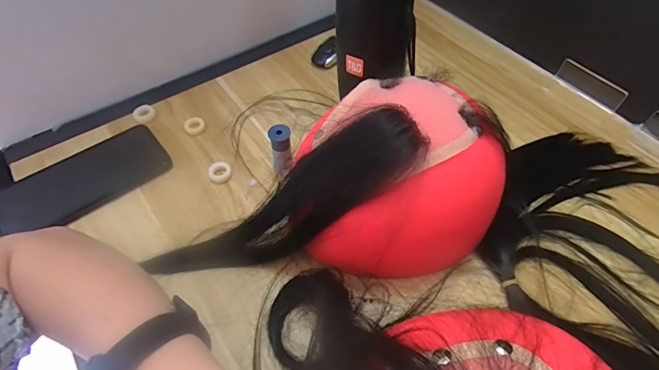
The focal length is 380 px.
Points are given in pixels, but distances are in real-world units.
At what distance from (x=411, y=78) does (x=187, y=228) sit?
24.6 cm

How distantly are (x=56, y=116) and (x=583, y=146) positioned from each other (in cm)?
59.9

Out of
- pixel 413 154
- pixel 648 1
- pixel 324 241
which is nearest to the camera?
pixel 413 154

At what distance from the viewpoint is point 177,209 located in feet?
1.242

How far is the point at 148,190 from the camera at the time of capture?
0.393m

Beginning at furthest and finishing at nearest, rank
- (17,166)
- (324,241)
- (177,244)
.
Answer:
(17,166)
(177,244)
(324,241)

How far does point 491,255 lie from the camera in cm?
34.5

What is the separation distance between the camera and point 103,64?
398 mm

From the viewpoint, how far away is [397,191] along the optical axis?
266 millimetres

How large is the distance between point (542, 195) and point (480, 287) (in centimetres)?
13.2

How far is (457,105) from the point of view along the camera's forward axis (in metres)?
0.290

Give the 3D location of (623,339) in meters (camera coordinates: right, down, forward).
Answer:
(0.234, 0.124, 0.303)

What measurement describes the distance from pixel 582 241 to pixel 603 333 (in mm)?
87

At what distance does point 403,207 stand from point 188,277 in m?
0.200

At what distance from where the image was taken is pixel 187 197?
387 mm

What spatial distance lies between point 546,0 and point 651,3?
4.62 inches

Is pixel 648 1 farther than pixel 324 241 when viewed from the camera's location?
Yes

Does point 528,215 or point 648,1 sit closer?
point 528,215

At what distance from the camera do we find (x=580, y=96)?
47.7 centimetres

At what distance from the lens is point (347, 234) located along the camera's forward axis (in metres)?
0.279

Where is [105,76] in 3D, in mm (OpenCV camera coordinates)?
(-247, -120, 420)

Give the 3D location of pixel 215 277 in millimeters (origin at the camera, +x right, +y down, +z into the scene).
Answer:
(-101, 81, 335)

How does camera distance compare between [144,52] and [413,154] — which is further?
[144,52]
